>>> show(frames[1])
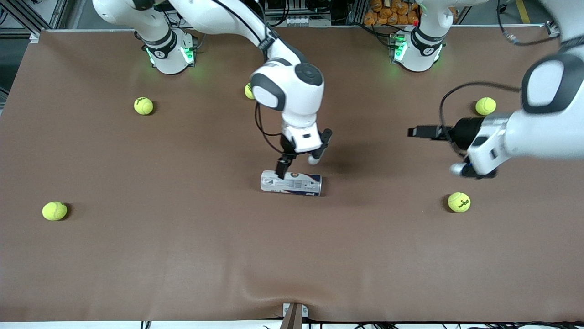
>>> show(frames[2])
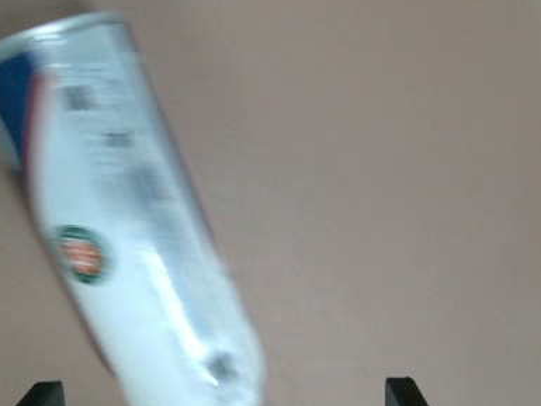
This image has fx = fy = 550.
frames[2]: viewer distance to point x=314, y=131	34 centimeters
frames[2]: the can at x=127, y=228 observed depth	25 centimeters
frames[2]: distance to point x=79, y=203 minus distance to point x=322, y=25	-9 centimeters
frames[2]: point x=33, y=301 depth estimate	29 centimeters
